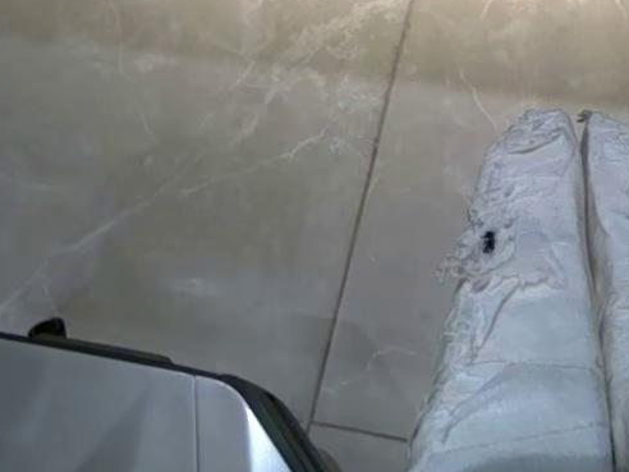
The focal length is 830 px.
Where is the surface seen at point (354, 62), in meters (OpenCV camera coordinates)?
(0.037, -0.153, 0.736)

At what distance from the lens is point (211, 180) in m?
0.74

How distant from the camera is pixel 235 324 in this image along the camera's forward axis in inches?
27.59

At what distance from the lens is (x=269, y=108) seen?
0.75m

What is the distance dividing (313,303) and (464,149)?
0.18m

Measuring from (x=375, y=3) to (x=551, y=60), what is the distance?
0.17 m

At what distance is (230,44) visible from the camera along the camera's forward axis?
0.78 metres

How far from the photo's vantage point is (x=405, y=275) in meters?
0.67

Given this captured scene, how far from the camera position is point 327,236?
698 mm

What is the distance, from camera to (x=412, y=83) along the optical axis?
71.3 centimetres

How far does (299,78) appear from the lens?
29.46 inches

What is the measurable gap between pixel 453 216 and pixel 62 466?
333mm

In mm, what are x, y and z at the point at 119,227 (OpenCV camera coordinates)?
(-158, -9, 760)

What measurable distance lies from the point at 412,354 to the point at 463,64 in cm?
25.1

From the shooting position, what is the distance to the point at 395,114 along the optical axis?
71.0 cm

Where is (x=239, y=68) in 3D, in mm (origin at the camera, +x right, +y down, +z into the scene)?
(-62, -150, 769)

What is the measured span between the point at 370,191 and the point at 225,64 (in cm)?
18.7

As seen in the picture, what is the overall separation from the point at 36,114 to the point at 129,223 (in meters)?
0.15
